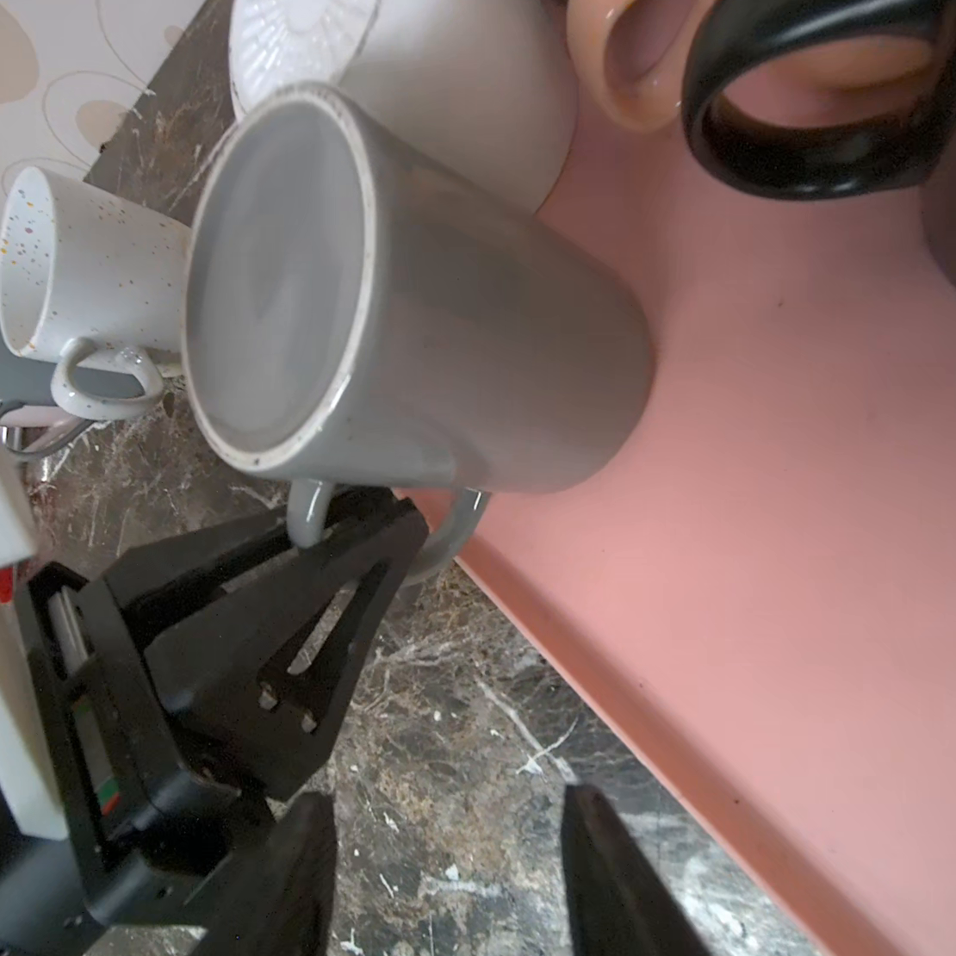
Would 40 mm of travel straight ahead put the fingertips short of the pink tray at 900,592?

yes

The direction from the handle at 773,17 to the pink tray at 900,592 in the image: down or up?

down

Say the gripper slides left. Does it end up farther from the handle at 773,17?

yes

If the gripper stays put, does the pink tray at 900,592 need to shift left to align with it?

yes

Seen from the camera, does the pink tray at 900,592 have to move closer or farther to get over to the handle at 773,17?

closer

